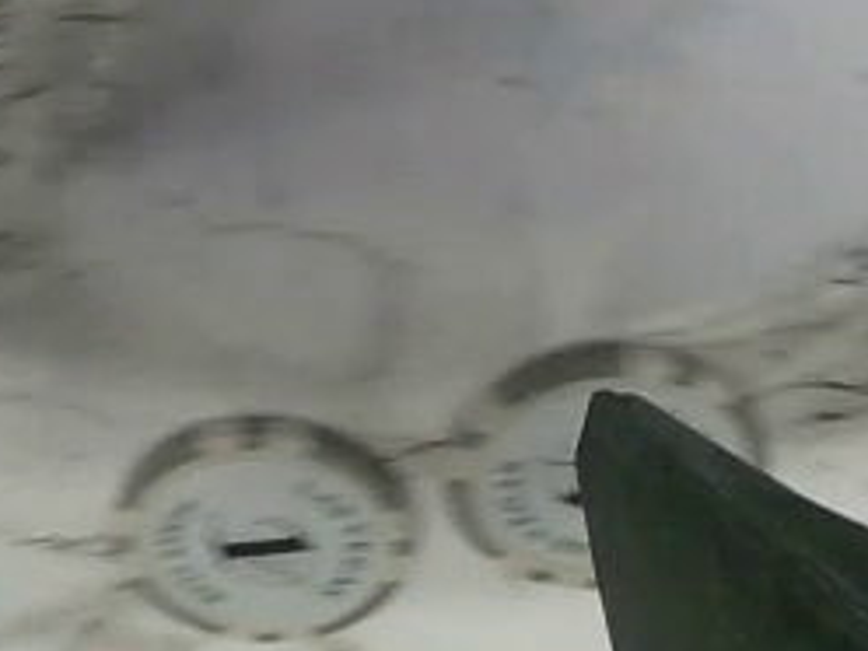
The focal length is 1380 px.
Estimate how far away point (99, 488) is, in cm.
18.3
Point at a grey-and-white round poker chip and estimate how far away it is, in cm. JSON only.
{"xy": [267, 523], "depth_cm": 18.5}
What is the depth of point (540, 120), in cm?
14.7
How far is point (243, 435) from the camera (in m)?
0.176
